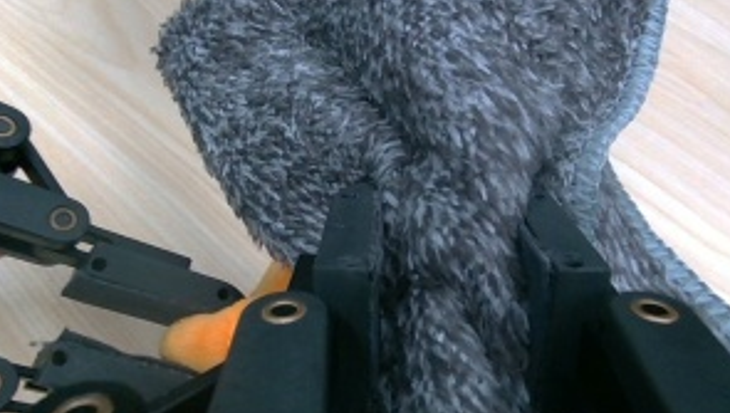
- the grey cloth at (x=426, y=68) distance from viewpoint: 9.6 cm
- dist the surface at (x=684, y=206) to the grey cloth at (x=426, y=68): 20.2 cm
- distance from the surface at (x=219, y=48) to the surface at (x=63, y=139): 16.7 cm
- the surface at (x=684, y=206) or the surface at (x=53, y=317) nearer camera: the surface at (x=53, y=317)
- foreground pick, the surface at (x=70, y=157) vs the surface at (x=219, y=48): the surface at (x=219, y=48)
